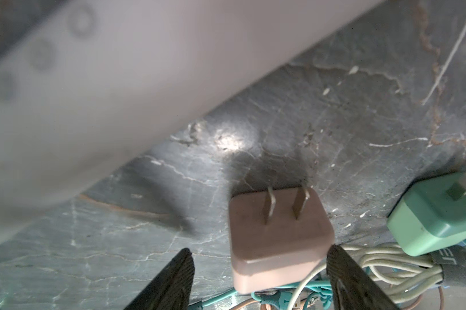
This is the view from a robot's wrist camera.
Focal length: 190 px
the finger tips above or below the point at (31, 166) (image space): Below
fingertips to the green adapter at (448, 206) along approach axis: 0.016 m
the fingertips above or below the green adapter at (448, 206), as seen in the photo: Below
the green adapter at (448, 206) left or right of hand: Right
